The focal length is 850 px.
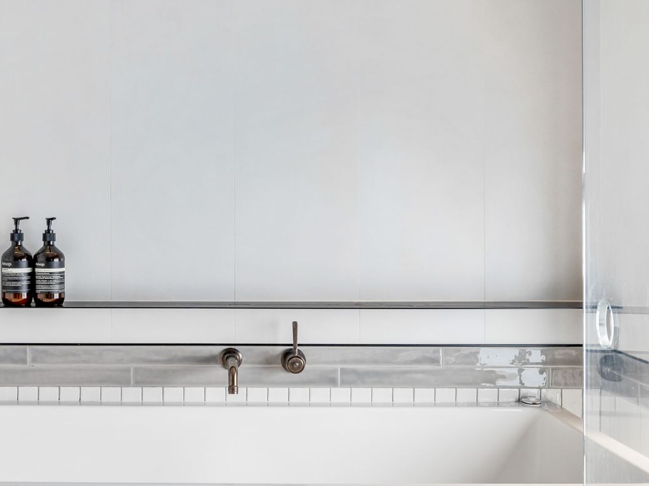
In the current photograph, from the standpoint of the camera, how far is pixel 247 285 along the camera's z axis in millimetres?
2225

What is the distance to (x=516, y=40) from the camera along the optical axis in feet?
7.60

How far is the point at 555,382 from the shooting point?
227cm

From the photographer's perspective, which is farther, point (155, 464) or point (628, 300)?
point (155, 464)

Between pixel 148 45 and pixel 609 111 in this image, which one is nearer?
pixel 609 111

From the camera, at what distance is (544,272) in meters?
2.35

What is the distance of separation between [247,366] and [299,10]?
936 millimetres

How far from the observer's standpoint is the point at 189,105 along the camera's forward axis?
7.18 ft

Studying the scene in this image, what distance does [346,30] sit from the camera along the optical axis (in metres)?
2.25

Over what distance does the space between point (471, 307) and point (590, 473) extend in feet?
5.60

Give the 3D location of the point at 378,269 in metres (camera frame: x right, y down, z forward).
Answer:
(0.12, 0.07, 2.28)

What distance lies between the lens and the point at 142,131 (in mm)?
2172

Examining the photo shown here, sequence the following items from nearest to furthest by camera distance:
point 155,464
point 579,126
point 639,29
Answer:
point 639,29, point 155,464, point 579,126

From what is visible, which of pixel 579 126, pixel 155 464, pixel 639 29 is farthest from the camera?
pixel 579 126

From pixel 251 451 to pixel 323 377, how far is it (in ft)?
0.85

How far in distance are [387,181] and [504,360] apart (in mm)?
538

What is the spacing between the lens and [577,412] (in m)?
2.22

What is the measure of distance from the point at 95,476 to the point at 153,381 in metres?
0.27

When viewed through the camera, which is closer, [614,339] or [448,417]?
[614,339]

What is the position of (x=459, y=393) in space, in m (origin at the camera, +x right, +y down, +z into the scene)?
(0.32, 0.38, 2.24)

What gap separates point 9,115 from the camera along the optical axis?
6.94ft

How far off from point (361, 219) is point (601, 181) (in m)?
1.75

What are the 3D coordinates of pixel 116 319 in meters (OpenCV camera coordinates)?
(-0.54, 0.19, 2.11)
